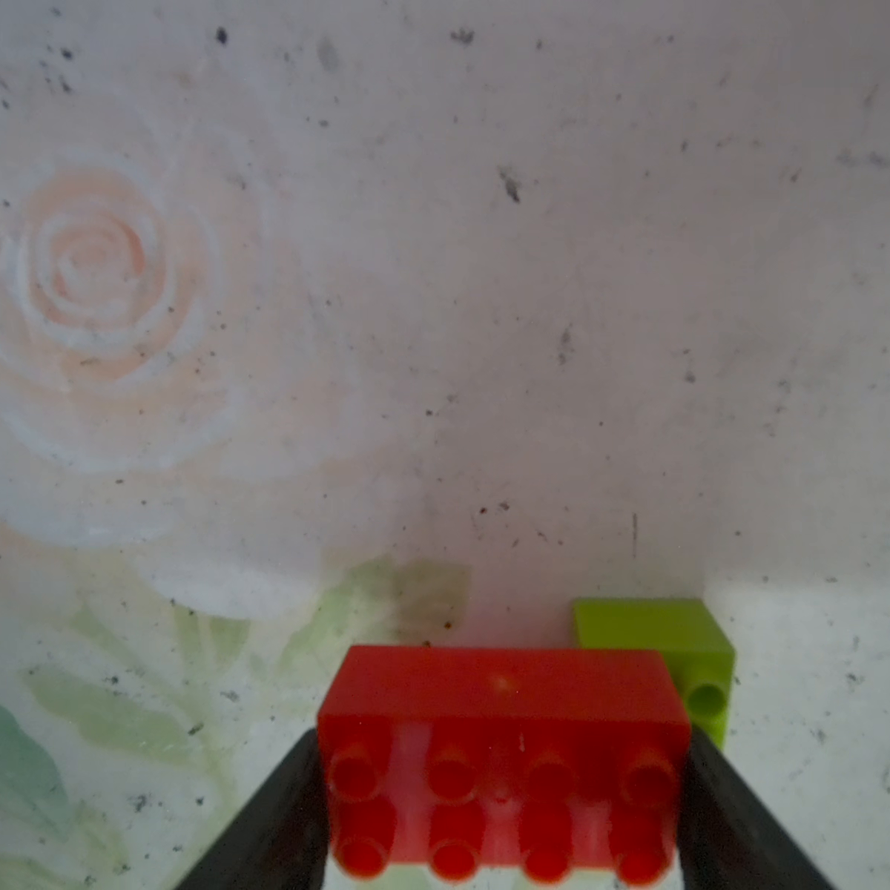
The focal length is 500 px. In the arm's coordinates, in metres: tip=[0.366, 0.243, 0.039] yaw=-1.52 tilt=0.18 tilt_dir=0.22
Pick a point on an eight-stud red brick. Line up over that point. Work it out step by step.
Eight-stud red brick: pixel (501, 695)
Going straight down, the gripper lands at: (507, 749)
Error right in the image ≈ 0.000 m
Error up in the image ≈ 0.016 m
Image right, in the arm's axes = (cos(yaw), sin(yaw)) = (cos(-1.52), sin(-1.52)) = (0.051, -0.999)
Image up, in the arm's axes = (-sin(yaw), cos(yaw)) = (0.999, 0.051)
Move = error right × image right + error up × image up = 0.000 × (0.051, -0.999) + 0.016 × (0.999, 0.051) = (0.016, 0.001) m
New position = tip + move = (0.366, 0.243) + (0.016, 0.001) = (0.382, 0.244) m
Distance to move = √(0.016² + 0.001²) = 0.016 m
Lined up already (within 0.02 m)? 0.016 < 0.02, so yes
